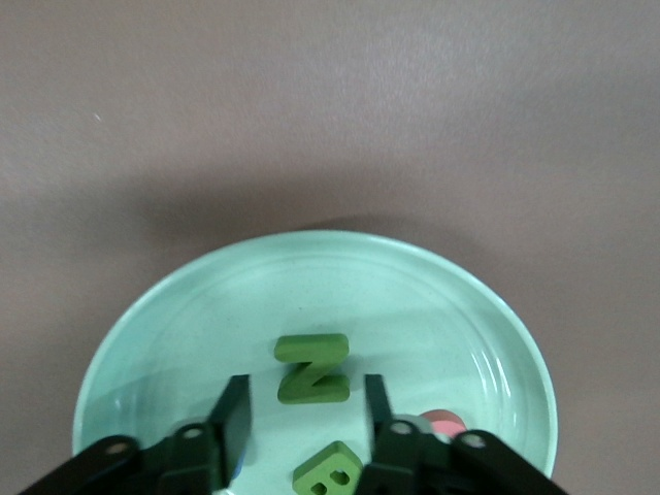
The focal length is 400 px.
[INFO] measured depth of the pale green plate @ (x=185, y=320): 17 cm
[INFO] green N-shaped letter position in the image: (x=312, y=367)
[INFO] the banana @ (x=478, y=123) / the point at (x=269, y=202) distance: no banana in this image
